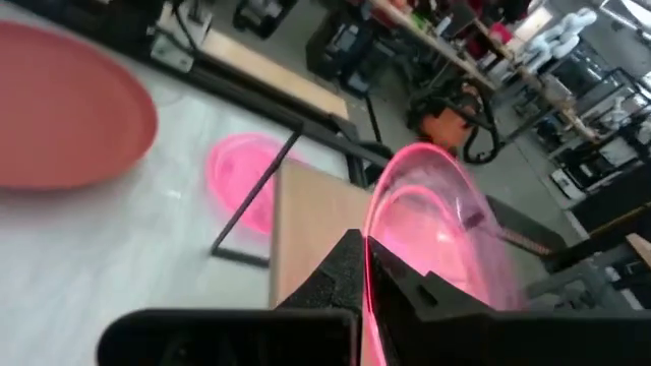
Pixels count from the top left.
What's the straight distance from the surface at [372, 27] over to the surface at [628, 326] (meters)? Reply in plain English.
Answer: ~2.81 m
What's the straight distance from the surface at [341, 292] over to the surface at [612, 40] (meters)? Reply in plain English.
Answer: ~6.14 m
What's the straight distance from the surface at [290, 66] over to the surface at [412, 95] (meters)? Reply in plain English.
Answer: ~1.49 m
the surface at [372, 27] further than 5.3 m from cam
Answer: No
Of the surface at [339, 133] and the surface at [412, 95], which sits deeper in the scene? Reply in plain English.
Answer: The surface at [412, 95].
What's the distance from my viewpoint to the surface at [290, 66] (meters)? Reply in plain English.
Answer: Close to 2.44 m.
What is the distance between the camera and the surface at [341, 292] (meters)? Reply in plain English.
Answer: I'd say 0.06 m.
